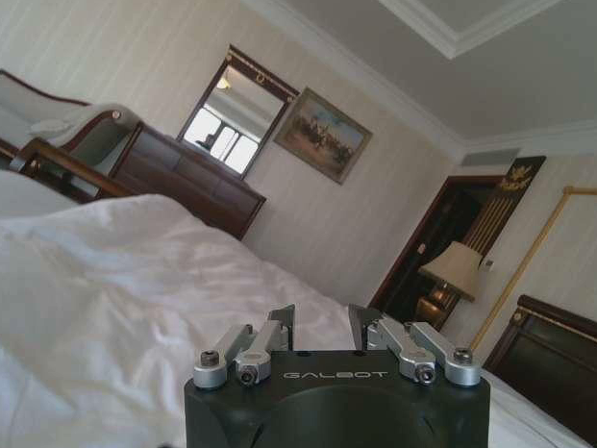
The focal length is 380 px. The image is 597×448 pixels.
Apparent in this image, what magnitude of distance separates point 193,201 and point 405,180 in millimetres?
2161

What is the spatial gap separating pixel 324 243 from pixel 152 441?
11.664ft

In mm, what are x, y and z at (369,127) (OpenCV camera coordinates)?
(717, -971, 3810)

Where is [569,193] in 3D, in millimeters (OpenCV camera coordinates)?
(1804, -202, 2478)

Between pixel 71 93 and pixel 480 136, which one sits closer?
pixel 71 93

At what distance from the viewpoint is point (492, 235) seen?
114.47 inches

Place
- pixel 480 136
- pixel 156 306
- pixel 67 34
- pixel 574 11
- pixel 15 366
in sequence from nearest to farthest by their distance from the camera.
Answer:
pixel 15 366 → pixel 156 306 → pixel 574 11 → pixel 67 34 → pixel 480 136

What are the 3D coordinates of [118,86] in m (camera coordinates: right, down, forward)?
(-1.564, -1.202, 3.321)

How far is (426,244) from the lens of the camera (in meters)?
3.897

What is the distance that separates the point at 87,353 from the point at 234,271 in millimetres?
687

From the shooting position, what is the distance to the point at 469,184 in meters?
3.593

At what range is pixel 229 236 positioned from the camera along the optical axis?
1592mm

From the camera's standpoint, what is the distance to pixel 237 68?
3.466m

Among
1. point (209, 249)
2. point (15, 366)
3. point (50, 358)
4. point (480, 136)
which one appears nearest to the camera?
point (15, 366)

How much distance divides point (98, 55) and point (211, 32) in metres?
0.978

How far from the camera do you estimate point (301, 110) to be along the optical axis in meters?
3.651

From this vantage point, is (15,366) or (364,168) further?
(364,168)

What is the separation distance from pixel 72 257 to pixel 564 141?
3.279 meters

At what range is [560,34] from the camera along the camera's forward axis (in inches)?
84.34

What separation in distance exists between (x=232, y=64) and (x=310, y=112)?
0.835 metres

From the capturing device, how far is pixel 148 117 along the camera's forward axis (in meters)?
3.395

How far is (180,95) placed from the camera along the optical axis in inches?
134.94
